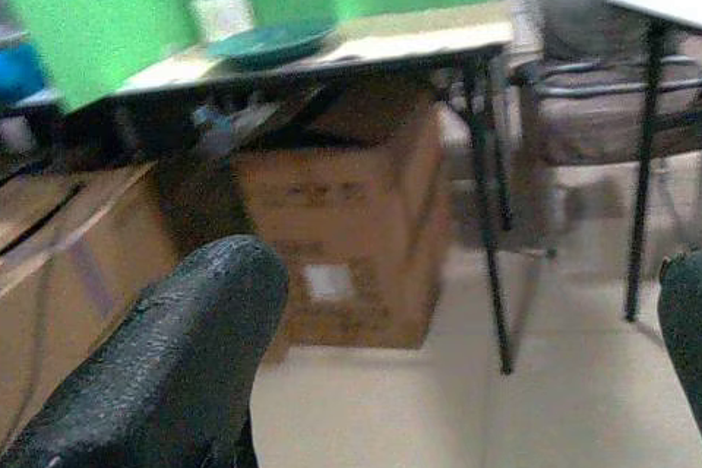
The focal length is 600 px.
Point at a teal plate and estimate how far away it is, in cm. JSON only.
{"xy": [272, 50], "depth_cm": 91.8}
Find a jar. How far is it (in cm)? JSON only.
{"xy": [220, 5], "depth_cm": 113.4}
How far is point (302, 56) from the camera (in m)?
0.964
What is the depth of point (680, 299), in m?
0.095
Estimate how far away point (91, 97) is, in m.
0.955
